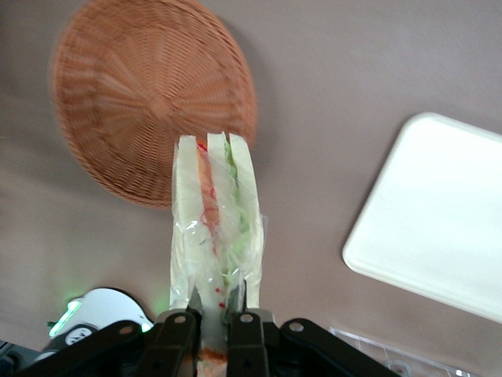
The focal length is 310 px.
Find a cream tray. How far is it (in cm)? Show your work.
Pixel: (435, 219)
Endpoints: (419, 294), (477, 128)
Span in pixels = √((477 − 419)² + (294 − 128)²) = 176 px
Physical span ≈ 27.7 cm
Depth = focal length × physical span ÷ span in pixels = 310 × 27.7 ÷ 176 = 48.8 cm
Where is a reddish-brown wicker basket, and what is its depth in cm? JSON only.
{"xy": [140, 86], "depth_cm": 44.9}
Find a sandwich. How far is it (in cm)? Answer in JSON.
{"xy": [214, 219], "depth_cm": 14.6}
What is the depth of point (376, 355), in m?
0.57
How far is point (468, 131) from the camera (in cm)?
41.3
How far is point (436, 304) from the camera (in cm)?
51.5
